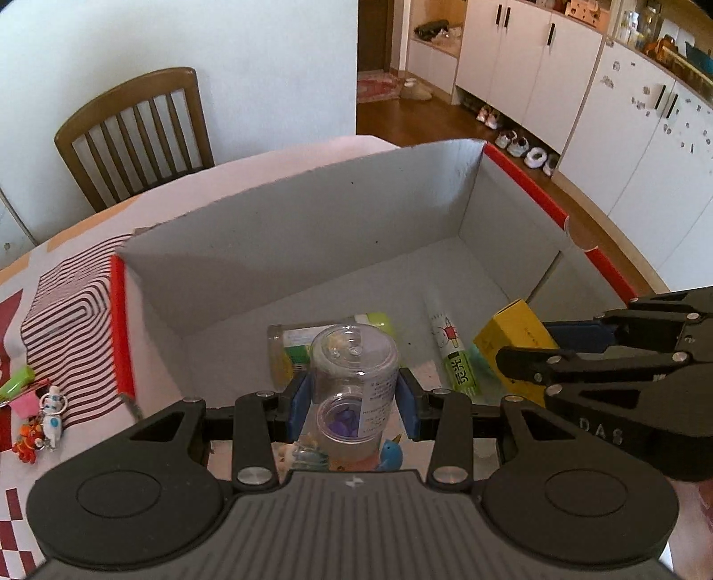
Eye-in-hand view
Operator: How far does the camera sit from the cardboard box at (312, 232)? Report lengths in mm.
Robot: About 233 millimeters
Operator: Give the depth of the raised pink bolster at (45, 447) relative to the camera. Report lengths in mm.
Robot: The camera can't see the raised pink bolster from here.
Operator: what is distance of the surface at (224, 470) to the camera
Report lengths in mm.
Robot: About 188 millimeters
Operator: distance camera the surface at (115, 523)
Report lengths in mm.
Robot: About 37 millimeters
